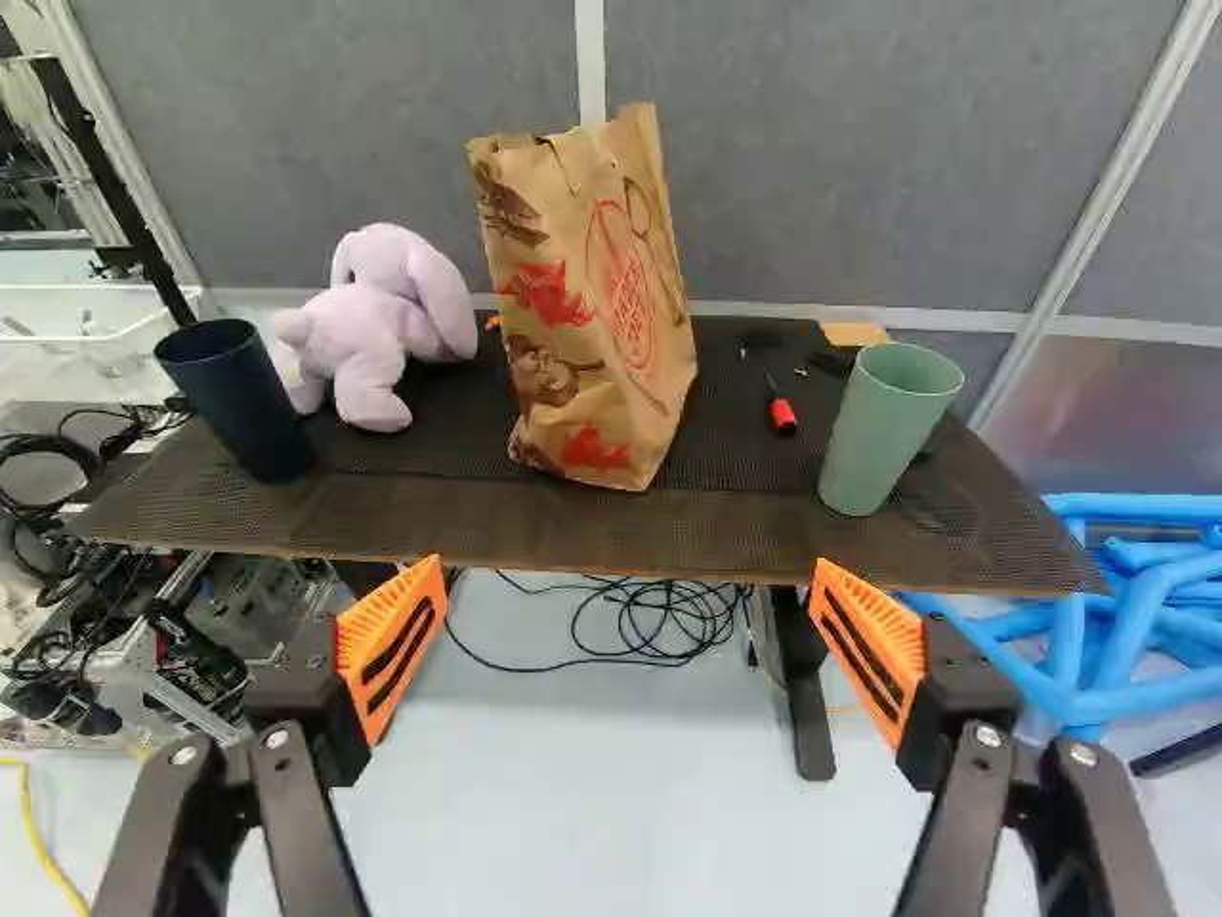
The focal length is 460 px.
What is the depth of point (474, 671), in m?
1.023
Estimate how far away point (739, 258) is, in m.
0.923
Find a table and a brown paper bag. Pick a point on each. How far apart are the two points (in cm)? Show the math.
Table: pixel (743, 440), depth ≈ 60.3 cm
Brown paper bag: pixel (606, 363), depth ≈ 40.7 cm
Offset across the image ≈ 18.0 cm
Depth offset = 60.3 - 40.7 = 19.6 cm
Total distance = √(offset across the image² + depth offset²) = √(18.0² + 19.6²) = 26.6 cm
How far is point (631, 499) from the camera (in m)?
0.518
